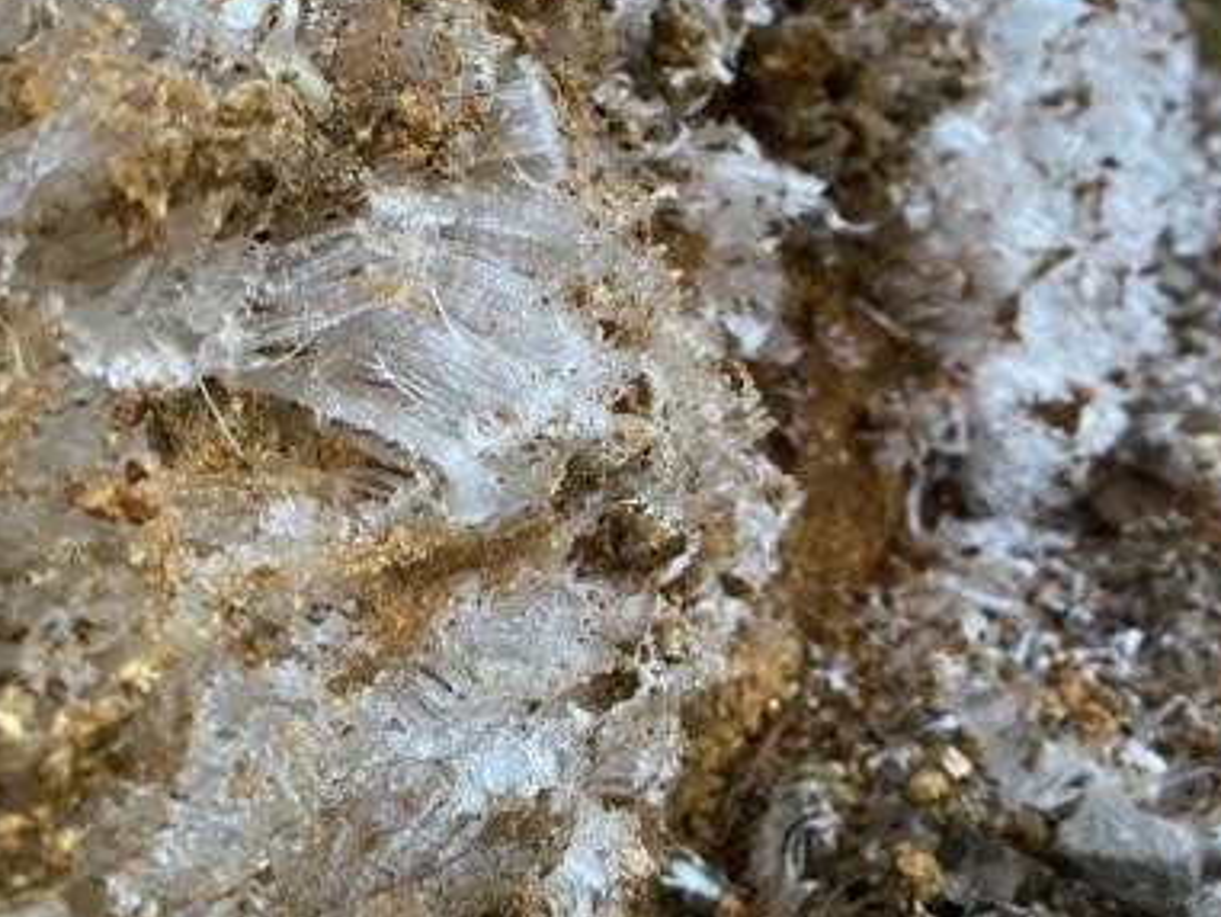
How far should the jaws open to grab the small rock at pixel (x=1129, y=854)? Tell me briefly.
Approximately 3 centimetres.
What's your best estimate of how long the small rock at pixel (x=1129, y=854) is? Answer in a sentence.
I'd guess 4 centimetres.
